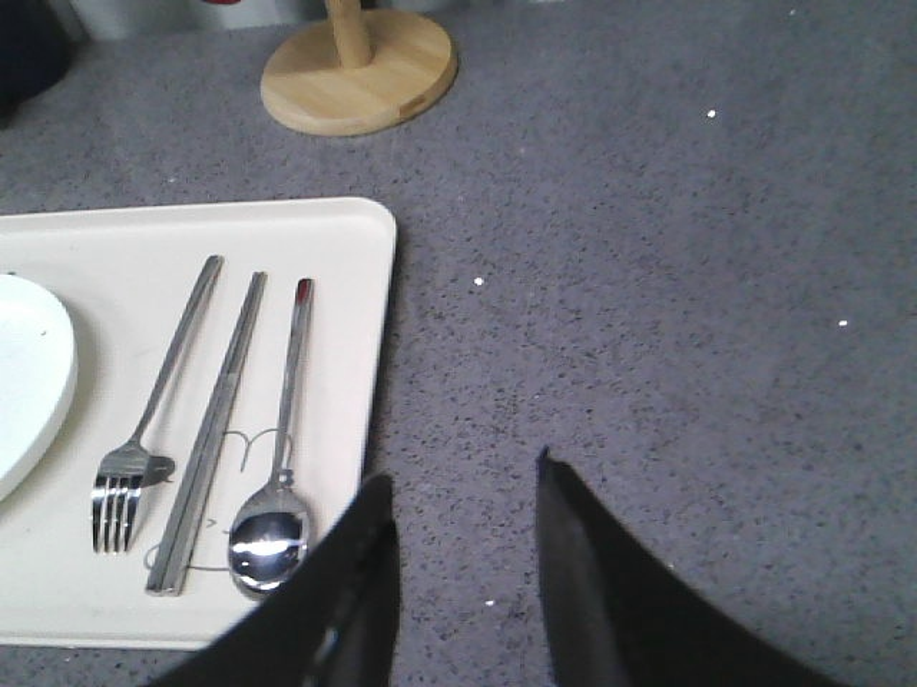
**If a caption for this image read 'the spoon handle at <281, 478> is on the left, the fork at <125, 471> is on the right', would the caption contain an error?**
yes

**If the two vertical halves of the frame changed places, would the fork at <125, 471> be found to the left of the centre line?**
no

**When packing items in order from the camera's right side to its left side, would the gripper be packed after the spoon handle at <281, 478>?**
no

